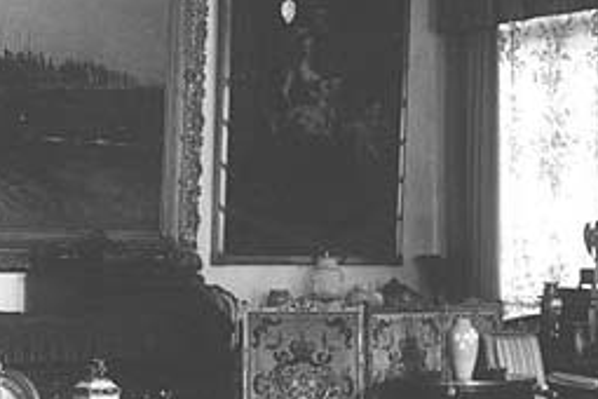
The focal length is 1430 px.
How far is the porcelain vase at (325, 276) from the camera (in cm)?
1100.8
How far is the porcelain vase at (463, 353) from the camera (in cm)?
808.6
